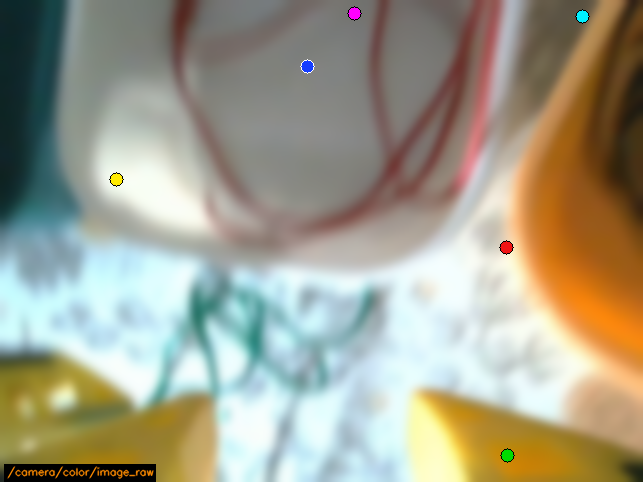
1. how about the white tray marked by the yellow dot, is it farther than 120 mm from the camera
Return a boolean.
True
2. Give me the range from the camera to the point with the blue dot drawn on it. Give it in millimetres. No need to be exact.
222
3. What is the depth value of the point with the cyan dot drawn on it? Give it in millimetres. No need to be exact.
196
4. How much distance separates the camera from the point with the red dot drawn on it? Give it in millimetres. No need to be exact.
205
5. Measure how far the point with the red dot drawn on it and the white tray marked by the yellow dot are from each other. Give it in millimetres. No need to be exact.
163
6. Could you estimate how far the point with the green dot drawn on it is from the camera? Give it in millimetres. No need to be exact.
73
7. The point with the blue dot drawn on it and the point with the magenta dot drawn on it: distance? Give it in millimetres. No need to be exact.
31
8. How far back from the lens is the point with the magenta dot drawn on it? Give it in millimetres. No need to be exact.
215
